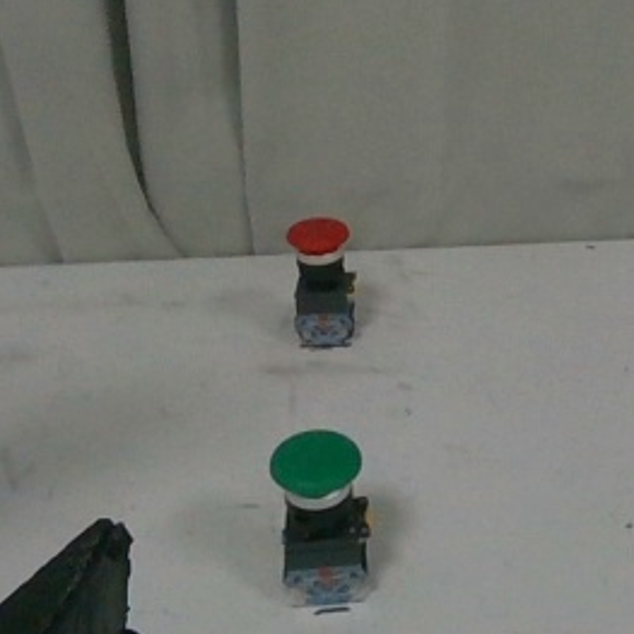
If the green button at column 317, row 464 and the red button at column 321, row 235 were slid sideways until both sat on one line of sight from the camera, which would be hidden behind the other, the red button at column 321, row 235 or the green button at column 317, row 464? The red button
Which side of the photo, bottom or top, should a crop start from so that the green button at column 317, row 464 disappears before the red button at column 321, row 235? Bottom
